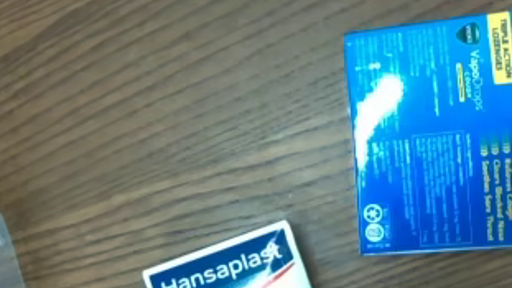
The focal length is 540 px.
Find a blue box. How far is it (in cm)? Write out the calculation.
Pixel: (445, 195)
Opposite edges: (428, 23), (449, 249)
Apparent size = sqrt((449 - 428)**2 + (249 - 23)**2) = 227 px
True size ~ 11.0 cm
Depth = focal length * true size / apparent size = 540 * 11.0 / 227 = 26.2 cm
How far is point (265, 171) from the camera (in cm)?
30.2
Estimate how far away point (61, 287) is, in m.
0.325
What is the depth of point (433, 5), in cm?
28.6
